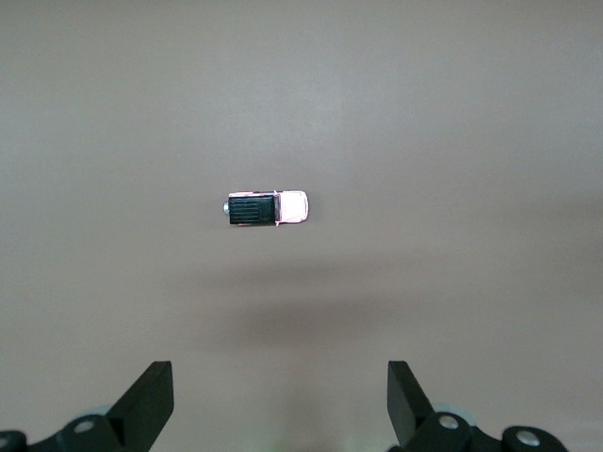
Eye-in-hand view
Looking through the camera, pixel (413,428) is about 116mm away.
Of pixel (135,104) and pixel (65,412), the shallower in depth is pixel (135,104).
The z-distance from the camera to pixel (399,339) is 642mm.
As the crow flies, pixel (65,412) to pixel (135,104) is 570mm.
The vector from pixel (336,311) to pixel (399,339) has a length of 124mm.
Judging by eye, pixel (113,329) is 640mm from the camera.
